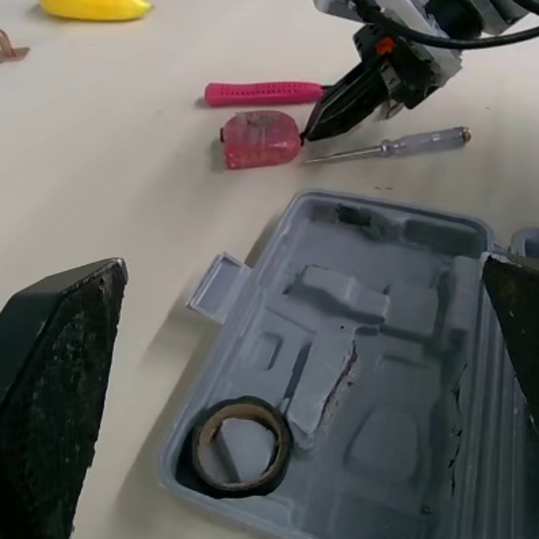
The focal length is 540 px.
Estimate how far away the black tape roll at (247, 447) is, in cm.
21.5
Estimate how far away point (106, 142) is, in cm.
42.6
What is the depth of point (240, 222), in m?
0.339
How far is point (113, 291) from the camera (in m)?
0.095
